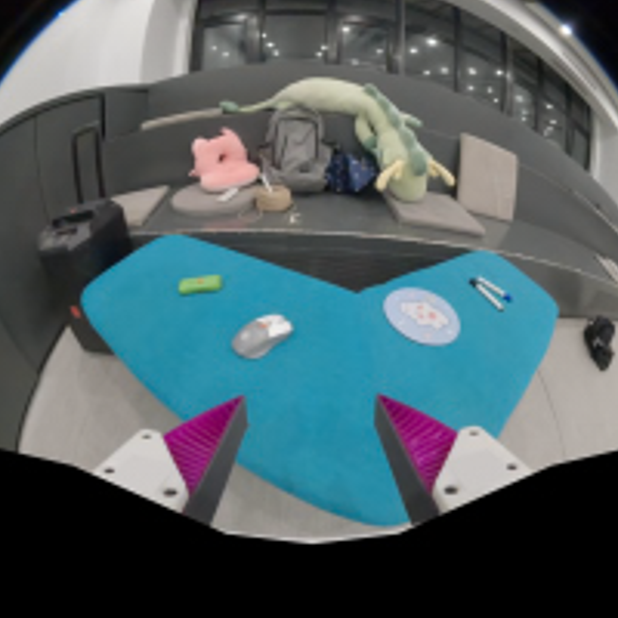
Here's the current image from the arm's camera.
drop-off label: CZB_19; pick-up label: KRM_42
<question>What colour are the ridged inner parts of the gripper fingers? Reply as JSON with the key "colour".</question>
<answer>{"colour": "magenta"}</answer>
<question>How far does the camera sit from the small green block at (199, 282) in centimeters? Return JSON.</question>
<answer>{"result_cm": 63.6}</answer>
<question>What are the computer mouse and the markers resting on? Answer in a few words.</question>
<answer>A blue table top</answer>
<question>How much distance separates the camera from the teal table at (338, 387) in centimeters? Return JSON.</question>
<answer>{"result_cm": 46.6}</answer>
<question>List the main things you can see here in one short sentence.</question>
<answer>There is a computer mouse, a small green object, a round mat, two markers, a backpack, a suitcase, a pink cushion and a long green plush toy.</answer>
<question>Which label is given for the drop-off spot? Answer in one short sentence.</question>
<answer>The drop-off label is CZB_19.</answer>
